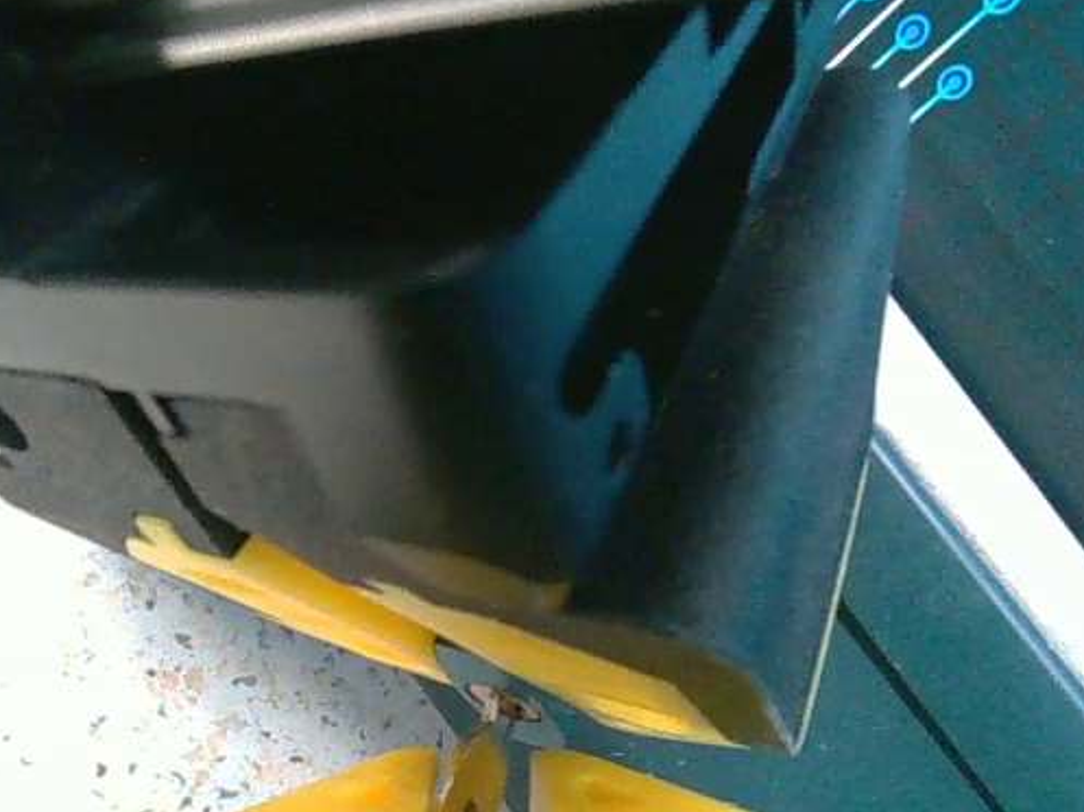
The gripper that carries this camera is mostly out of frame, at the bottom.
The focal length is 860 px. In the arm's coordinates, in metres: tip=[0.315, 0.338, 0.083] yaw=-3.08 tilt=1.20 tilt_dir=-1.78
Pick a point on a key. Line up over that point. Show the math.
Key: at (474, 804)
Going straight down, the gripper lands at: (487, 791)
Offset right in the picture ≈ 0.000 m
Offset up in the picture ≈ -0.001 m
Picture right, in the arm's axes = (cos(yaw), sin(yaw)) = (cos(-3.08), sin(-3.08)) = (-0.998, -0.062)
Picture up, in the arm's axes = (-sin(yaw), cos(yaw)) = (0.062, -0.998)
Move = offset right × picture right + offset up × picture up = 0.000 × (-0.998, -0.062) + (-0.001) × (0.062, -0.998) = (0.000, 0.001) m
Target = tip + move = (0.315, 0.338) + (0.000, 0.001) = (0.315, 0.339) m
Distance to move = √(0.000² + 0.001²) = 0.001 m
Lined up before the move (within 0.02 m)? 0.001 < 0.02, so yes
